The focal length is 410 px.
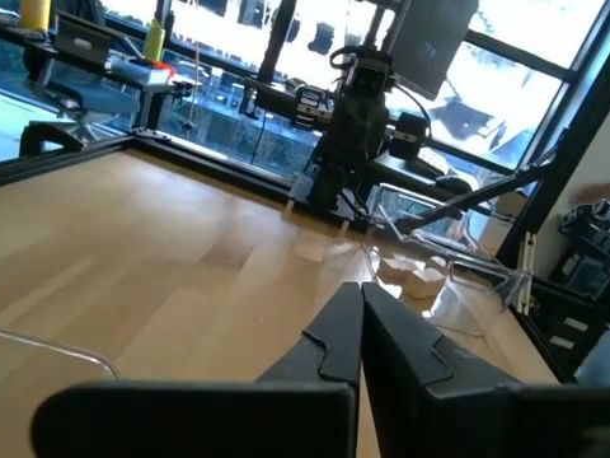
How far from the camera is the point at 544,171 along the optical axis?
694 mm

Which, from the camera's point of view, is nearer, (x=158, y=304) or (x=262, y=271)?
(x=158, y=304)

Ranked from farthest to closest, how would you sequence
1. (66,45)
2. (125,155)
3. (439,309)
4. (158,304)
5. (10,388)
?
1. (66,45)
2. (125,155)
3. (439,309)
4. (158,304)
5. (10,388)

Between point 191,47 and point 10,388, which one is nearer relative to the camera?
point 10,388

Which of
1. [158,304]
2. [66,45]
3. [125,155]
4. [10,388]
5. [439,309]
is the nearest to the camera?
[10,388]

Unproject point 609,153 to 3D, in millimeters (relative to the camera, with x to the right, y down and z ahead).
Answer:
(2056, -511, 2687)

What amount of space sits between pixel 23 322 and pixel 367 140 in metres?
0.523

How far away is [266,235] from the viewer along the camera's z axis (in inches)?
24.24

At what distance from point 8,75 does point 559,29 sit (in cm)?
441.4

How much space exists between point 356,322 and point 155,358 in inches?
11.77

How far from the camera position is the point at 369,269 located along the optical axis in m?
0.630

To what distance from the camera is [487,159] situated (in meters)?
3.504

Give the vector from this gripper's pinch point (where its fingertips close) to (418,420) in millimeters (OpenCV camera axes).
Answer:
(2, 7, -53)

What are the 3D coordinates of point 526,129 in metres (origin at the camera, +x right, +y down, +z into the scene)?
(1.881, -0.845, 3.410)

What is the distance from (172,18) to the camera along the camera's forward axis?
3322mm

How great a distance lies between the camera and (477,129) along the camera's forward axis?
11.299 ft

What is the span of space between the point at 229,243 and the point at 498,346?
0.387 m

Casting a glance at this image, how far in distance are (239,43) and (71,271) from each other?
3.341 metres

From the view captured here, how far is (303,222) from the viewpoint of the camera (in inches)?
28.70

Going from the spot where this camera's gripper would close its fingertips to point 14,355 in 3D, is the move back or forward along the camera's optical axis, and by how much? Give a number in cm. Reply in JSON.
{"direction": "forward", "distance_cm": 19.7}

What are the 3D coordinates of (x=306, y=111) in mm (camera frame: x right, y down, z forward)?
(6, -338, 1185)

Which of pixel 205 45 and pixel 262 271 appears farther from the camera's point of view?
pixel 205 45

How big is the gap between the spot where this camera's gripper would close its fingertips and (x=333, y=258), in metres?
0.515

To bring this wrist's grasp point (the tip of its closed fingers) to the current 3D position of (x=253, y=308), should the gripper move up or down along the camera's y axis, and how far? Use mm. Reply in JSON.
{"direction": "down", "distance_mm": 64}

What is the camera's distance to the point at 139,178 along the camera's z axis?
0.650 metres

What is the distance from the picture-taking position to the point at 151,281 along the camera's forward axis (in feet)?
1.383

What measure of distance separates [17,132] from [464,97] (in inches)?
135.36
